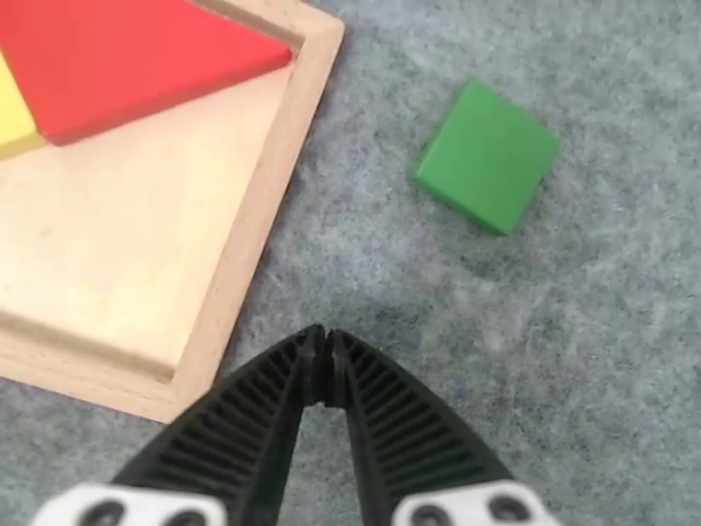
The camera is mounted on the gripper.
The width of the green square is 1.4 inches.
